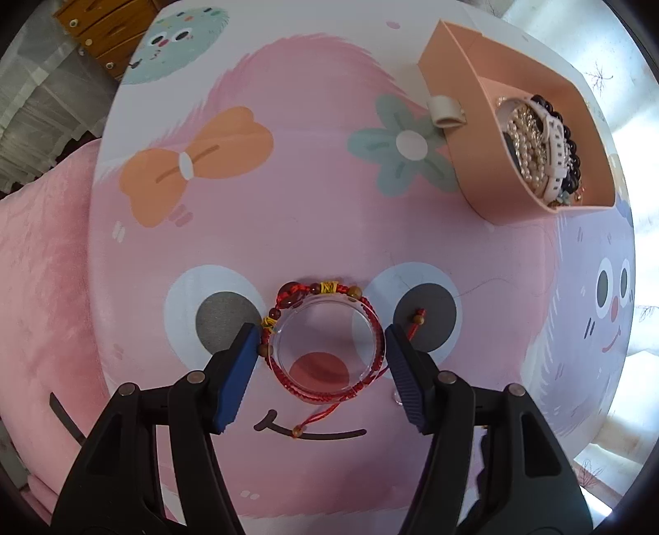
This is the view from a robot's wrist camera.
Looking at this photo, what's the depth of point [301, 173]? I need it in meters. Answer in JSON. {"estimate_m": 0.135}
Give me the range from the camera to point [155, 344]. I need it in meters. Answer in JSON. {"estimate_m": 0.129}
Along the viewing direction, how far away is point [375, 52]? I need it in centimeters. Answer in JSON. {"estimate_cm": 14.0}
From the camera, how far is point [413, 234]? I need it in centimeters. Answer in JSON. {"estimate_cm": 13.6}
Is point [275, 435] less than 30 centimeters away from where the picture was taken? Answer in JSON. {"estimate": true}
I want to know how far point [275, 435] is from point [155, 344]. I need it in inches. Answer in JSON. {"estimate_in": 3.8}
